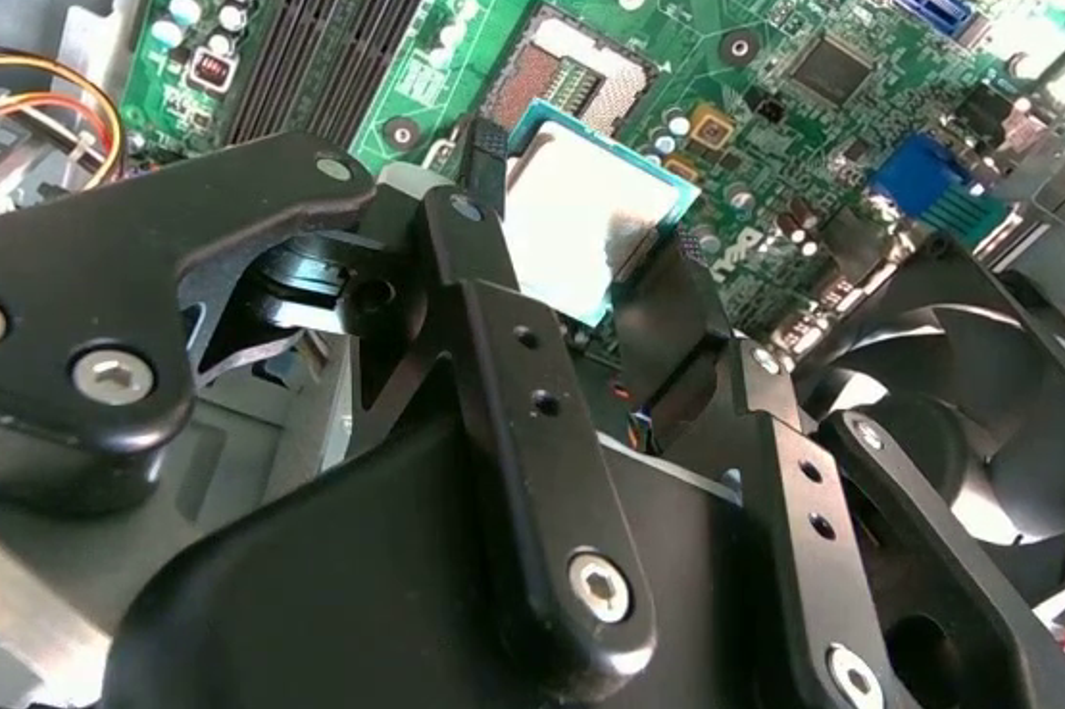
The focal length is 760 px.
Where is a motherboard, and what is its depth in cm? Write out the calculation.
Position in the image: (817, 8)
Edge pixels: (133, 71), (1064, 71)
Apparent size = 1064 - 133 = 931 px
Actual size: about 28.3 cm
Depth = focal length * actual size / apparent size = 760 * 28.3 / 931 = 23.1 cm
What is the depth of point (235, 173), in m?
0.095
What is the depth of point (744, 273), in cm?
27.5
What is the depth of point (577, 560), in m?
0.065
